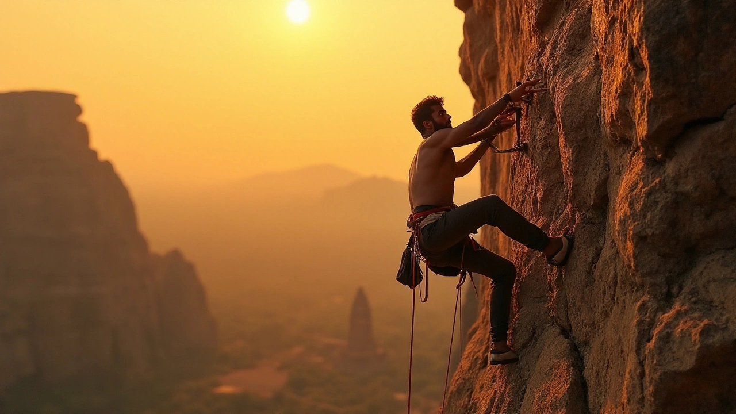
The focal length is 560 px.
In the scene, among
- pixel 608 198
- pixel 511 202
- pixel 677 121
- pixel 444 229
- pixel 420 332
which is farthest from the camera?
pixel 420 332

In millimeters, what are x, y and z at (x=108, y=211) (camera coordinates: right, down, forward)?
(-16775, 316, 35906)

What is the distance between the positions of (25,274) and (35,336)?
11.7ft

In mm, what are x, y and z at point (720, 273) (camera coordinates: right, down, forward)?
(1447, 273, 2283)

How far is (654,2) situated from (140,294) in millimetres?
37059

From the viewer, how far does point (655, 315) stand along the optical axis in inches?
96.9

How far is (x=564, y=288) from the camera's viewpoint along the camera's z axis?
11.4 ft

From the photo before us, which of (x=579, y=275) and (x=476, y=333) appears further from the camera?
(x=476, y=333)

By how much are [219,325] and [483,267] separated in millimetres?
47187

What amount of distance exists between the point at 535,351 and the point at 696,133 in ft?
6.10

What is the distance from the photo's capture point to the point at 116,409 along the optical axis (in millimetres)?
29688

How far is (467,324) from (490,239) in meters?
13.2

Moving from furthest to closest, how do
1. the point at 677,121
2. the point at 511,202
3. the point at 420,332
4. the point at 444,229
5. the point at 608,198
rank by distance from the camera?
the point at 420,332
the point at 511,202
the point at 444,229
the point at 608,198
the point at 677,121

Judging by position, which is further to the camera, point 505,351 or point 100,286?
point 100,286

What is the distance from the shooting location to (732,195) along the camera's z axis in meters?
2.31

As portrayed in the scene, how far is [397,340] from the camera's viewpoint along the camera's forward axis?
145 ft

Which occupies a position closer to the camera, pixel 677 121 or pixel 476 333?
pixel 677 121

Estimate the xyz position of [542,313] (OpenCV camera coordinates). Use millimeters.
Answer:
(1175, 718, 3740)

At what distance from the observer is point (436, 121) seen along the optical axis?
4109 mm

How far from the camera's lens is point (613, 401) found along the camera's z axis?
272cm

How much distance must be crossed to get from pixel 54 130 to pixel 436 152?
37.1m

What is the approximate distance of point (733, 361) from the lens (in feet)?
7.07

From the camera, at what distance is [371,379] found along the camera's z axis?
34.8m
